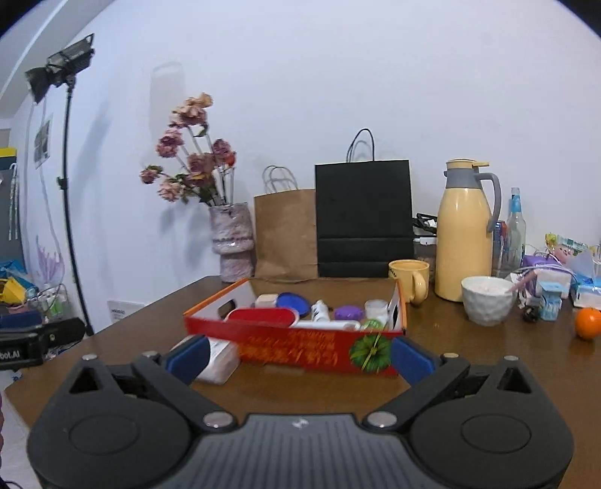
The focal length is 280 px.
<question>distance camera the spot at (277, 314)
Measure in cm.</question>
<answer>48.3</answer>
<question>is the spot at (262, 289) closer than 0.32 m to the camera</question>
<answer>no</answer>
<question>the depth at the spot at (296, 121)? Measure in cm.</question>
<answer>77.7</answer>
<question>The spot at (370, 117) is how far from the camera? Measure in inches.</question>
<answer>28.1</answer>
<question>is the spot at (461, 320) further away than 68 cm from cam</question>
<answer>no</answer>
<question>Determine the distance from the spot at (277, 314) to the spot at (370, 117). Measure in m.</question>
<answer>0.623</answer>
